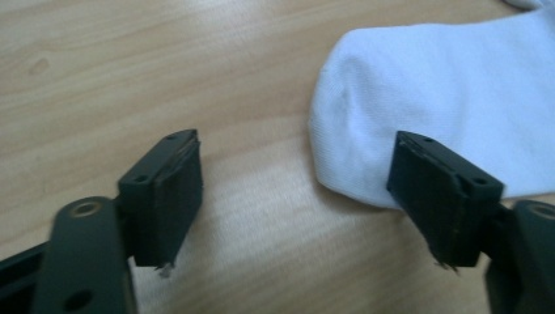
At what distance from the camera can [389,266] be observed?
97 mm

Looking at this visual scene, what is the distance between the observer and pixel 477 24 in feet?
0.45

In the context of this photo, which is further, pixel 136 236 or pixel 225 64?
pixel 225 64

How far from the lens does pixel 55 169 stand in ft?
0.34

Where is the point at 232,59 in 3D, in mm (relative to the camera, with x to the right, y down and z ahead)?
(-20, -44, 128)

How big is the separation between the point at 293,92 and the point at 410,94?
0.05 m

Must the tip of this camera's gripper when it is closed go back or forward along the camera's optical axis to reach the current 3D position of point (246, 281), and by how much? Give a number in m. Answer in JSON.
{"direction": "back", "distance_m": 0.018}

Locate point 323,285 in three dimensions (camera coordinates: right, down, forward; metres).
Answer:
(0.015, 0.042, 0.094)

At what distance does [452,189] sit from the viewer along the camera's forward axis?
0.216 feet

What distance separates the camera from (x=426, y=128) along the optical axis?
0.10m

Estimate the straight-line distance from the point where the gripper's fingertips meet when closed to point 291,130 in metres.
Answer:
0.01

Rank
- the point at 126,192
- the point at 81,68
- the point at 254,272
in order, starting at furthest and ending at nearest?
the point at 81,68 → the point at 254,272 → the point at 126,192

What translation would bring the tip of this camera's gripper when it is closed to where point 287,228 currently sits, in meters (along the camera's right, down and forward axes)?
(-0.006, 0.023, -0.012)

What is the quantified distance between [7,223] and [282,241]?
0.311 ft

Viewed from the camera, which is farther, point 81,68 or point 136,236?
point 81,68

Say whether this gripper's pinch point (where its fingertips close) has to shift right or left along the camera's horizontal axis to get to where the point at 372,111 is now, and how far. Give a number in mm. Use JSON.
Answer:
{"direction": "right", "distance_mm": 25}

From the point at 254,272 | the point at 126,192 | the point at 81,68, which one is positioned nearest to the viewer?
the point at 126,192

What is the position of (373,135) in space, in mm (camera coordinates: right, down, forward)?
(34, -8, 100)

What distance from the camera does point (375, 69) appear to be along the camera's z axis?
0.11 metres

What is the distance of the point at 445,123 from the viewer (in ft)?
0.34

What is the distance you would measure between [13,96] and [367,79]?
0.14m

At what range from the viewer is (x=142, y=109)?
116 millimetres

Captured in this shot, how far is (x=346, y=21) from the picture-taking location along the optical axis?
5.47 inches

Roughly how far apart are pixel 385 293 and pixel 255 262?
0.145 feet

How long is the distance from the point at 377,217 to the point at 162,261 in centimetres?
7.3

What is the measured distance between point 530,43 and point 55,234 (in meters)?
0.19

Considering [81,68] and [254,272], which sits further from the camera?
[81,68]
